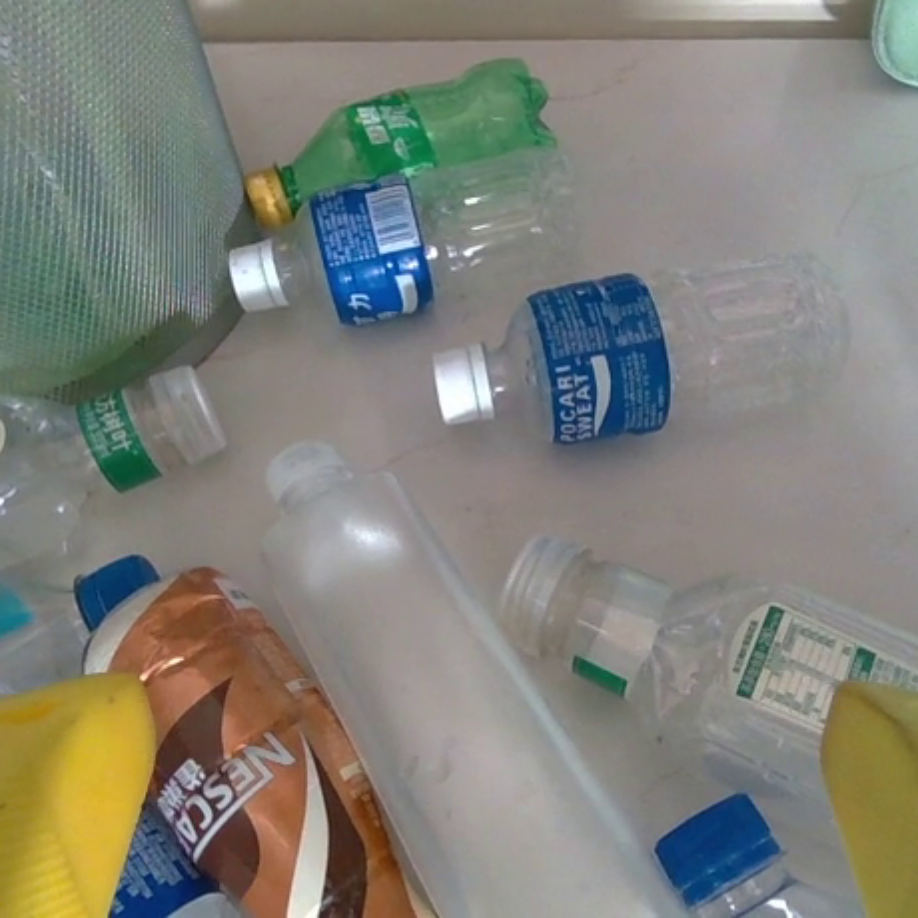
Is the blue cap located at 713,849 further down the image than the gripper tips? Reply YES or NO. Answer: YES
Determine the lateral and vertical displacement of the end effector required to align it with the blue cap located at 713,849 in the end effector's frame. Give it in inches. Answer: 2.4 in to the right, then 4.9 in down
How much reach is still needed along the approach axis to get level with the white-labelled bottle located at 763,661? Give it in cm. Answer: 10.4 cm
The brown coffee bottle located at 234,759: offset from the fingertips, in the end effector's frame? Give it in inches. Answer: 2.8 in to the left, then 4.3 in down, then 3.5 in forward
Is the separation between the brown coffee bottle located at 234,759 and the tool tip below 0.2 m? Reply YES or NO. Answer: YES
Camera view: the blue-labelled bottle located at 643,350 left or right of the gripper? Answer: right
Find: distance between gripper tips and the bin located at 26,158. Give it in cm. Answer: 26.6 cm
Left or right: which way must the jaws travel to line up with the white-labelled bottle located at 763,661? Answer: right
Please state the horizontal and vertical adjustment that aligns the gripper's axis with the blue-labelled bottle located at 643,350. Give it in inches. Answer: 2.3 in to the right, then 1.2 in down
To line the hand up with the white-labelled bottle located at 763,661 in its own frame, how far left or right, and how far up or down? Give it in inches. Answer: 3.1 in to the right, then 3.4 in down
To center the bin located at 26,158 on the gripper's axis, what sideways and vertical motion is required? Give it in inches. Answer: 6.2 in to the left, then 1.5 in up
